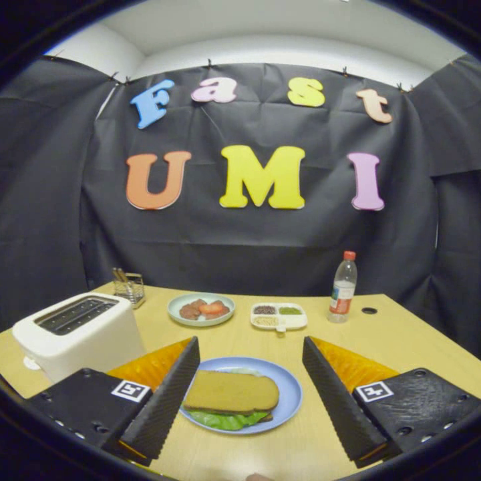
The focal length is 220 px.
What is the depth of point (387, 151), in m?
0.812
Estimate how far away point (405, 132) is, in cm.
78.9
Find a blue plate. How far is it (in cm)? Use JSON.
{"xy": [288, 401], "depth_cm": 24.3}
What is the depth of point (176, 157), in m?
0.839
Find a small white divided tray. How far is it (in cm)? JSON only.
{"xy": [294, 321], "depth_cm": 55.4}
